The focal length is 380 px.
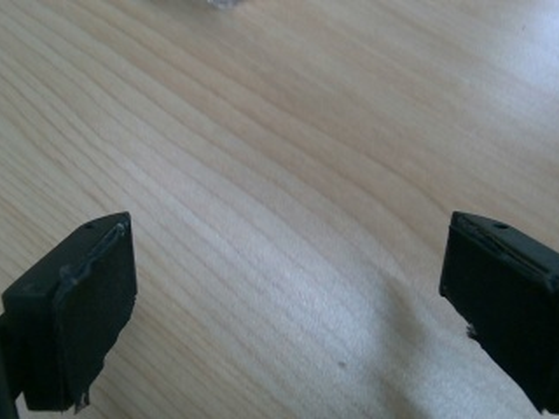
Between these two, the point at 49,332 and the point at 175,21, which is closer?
the point at 49,332

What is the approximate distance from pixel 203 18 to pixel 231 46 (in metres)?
0.03

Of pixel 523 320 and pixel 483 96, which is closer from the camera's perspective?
pixel 523 320

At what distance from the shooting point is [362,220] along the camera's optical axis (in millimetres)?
135

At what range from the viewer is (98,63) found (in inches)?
6.54

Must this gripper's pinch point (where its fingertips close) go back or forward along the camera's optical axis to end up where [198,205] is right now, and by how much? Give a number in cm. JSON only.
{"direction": "forward", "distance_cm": 2.2}

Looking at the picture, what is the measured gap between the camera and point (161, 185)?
0.14 m

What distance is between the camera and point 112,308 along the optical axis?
0.256ft

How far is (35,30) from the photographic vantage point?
0.576 ft

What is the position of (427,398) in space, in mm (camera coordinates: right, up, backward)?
(42, -54, -110)

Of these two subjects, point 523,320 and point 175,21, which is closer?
point 523,320

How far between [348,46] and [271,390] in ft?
0.48

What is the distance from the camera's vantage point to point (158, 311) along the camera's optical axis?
11.8cm

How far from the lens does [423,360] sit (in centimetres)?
11.5

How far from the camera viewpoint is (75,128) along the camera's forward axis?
0.490ft

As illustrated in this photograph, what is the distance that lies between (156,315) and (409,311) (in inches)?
3.12

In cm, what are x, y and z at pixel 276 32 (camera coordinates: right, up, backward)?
(-0.1, 8.3, -17.7)

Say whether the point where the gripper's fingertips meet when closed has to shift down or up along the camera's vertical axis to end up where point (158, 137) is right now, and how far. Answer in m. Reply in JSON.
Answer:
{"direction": "up", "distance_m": 0.035}

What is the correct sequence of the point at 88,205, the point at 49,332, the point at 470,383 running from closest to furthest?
the point at 49,332
the point at 470,383
the point at 88,205

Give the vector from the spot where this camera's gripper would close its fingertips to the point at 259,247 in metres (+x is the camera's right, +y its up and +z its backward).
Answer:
(-0.008, -0.006, -0.016)

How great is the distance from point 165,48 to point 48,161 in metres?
0.07

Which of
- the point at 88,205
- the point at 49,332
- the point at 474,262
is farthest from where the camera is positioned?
the point at 88,205

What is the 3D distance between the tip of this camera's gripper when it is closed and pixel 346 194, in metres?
0.04

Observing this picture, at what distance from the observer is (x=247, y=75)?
0.16m

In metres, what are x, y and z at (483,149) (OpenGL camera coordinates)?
(0.078, 0.023, -0.150)

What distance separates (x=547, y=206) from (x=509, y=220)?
0.02 meters
